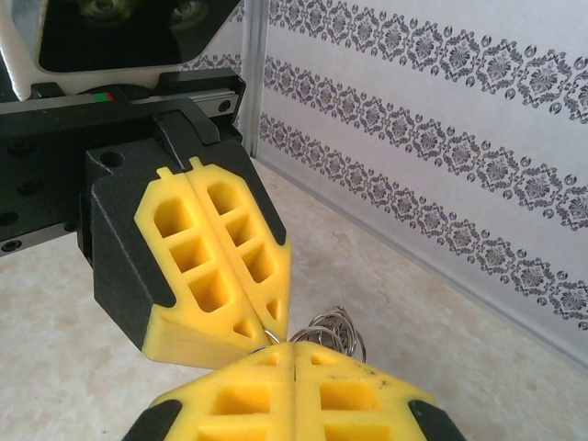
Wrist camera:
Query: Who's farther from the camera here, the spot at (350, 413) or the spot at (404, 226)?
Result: The spot at (404, 226)
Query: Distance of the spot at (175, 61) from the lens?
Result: 122 millimeters
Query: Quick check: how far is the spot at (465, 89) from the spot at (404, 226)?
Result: 266 millimeters
